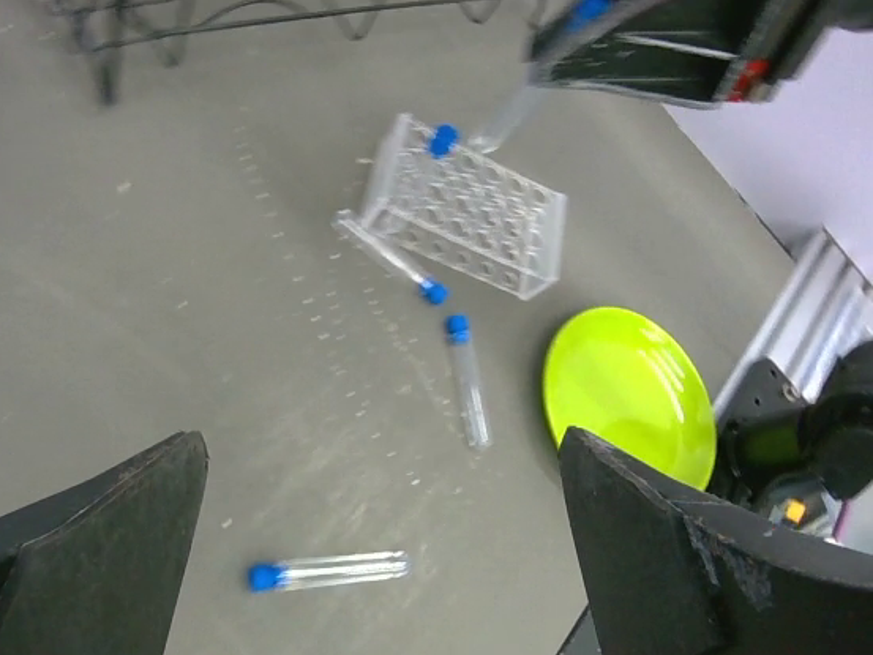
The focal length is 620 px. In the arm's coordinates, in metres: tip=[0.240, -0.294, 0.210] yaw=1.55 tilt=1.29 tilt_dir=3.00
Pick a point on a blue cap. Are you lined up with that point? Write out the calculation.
Blue cap: pixel (264, 575)
Spot straight below the gripper: (234, 539)
Gap right in the picture ≈ 0.014 m
Gap up in the picture ≈ -0.017 m
Picture right, in the arm's axes = (cos(yaw), sin(yaw)) = (cos(1.55), sin(1.55)) = (0.021, 1.000)
Picture up, in the arm's axes = (-sin(yaw), cos(yaw)) = (-1.000, 0.021)
Move = gap right × picture right + gap up × picture up = 0.014 × (0.021, 1.000) + (-0.017) × (-1.000, 0.021) = (0.017, 0.014) m
Goal = tip + move = (0.240, -0.294) + (0.017, 0.014) = (0.257, -0.280) m
Length of the move = √(0.017² + 0.014²) = 0.022 m
Lined up (within 0.02 m)? 0.022 ≥ 0.02, so no
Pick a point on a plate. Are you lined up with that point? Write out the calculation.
Plate: pixel (622, 382)
Spot straight below the gripper: (234, 539)
Gap right in the picture ≈ 0.267 m
Gap up in the picture ≈ 0.125 m
Picture right, in the arm's axes = (cos(yaw), sin(yaw)) = (cos(1.55), sin(1.55)) = (0.021, 1.000)
Picture up, in the arm's axes = (-sin(yaw), cos(yaw)) = (-1.000, 0.021)
Move = gap right × picture right + gap up × picture up = 0.267 × (0.021, 1.000) + 0.125 × (-1.000, 0.021) = (-0.119, 0.270) m
Goal = tip + move = (0.240, -0.294) + (-0.119, 0.270) = (0.121, -0.024) m
Length of the move = √((-0.119)² + 0.270²) = 0.295 m
Lined up (within 0.02 m)? 0.295 ≥ 0.02, so no
